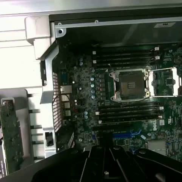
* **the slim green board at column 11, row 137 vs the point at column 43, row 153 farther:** The point at column 43, row 153
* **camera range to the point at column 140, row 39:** 31.2 cm
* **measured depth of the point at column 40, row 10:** 36.3 cm
